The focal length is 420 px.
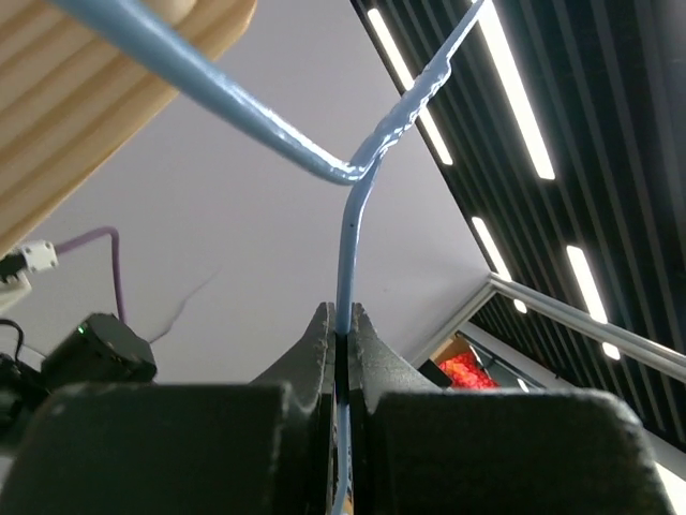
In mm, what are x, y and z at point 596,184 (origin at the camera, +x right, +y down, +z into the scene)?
(1254, -312, 2093)

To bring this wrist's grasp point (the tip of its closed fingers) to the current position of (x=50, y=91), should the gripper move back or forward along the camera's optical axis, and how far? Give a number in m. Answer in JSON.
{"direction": "forward", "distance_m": 0.046}

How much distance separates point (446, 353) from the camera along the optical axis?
365.6 cm

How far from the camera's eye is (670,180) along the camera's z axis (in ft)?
5.650

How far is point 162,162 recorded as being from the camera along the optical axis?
2.177 ft

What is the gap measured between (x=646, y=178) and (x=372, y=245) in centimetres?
158.5

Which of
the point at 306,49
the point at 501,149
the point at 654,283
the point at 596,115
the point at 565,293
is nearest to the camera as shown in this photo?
the point at 306,49

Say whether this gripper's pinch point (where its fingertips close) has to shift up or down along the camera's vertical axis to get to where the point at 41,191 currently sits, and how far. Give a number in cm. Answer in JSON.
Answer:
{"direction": "up", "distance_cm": 4.4}

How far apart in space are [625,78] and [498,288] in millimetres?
1208

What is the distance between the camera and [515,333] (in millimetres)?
3589

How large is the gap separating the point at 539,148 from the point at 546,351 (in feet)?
6.441

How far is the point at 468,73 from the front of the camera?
2.383 meters

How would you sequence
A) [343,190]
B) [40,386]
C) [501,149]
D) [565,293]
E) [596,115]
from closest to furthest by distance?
[40,386]
[343,190]
[596,115]
[501,149]
[565,293]

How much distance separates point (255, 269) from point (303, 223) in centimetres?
12.4

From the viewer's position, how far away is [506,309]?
3.523m

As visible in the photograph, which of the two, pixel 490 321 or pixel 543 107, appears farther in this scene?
pixel 490 321

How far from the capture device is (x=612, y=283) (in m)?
2.484

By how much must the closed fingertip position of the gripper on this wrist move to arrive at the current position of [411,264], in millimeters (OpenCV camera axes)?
(147, 19, 779)

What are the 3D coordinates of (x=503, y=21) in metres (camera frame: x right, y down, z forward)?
(0.736, -1.043, 1.968)

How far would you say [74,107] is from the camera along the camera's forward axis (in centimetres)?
19.8

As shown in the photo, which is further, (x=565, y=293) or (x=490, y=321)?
(x=490, y=321)

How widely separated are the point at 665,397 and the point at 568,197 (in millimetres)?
1501

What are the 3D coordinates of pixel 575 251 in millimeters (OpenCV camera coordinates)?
(1404, 28, 2557)

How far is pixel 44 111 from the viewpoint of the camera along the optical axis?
196mm

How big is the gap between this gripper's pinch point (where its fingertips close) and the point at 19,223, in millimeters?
165

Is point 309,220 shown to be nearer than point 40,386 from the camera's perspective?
No

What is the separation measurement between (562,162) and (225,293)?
205.0 centimetres
